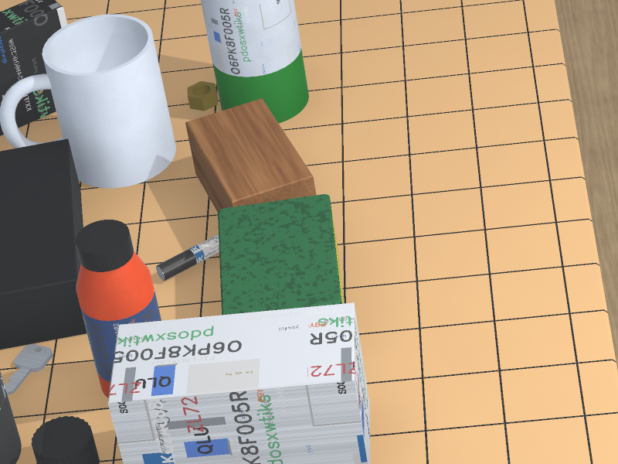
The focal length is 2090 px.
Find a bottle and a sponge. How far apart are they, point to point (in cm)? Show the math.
Bottle: pixel (111, 290), depth ≈ 113.9 cm
Sponge: pixel (279, 256), depth ≈ 120.9 cm
Offset in the image plane ≈ 9.2 cm
Depth offset = 120.9 − 113.9 = 7.0 cm
Straight-line distance = √(offset in the image plane² + depth offset²) = √(9.2² + 7.0²) = 11.6 cm
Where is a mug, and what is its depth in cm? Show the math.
Pixel: (104, 104)
Edge pixels: (65, 26), (99, 187)
Size in pixels = √((99 − 65)² + (187 − 26)²) = 165 px
True size ≈ 10.6 cm
Depth = focal length × true size / size in pixels = 2090 × 10.6 / 165 = 134.3 cm
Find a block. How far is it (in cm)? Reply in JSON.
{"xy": [246, 158], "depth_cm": 128.8}
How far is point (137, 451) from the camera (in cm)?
109.8
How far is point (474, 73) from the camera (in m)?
1.41
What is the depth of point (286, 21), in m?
1.35
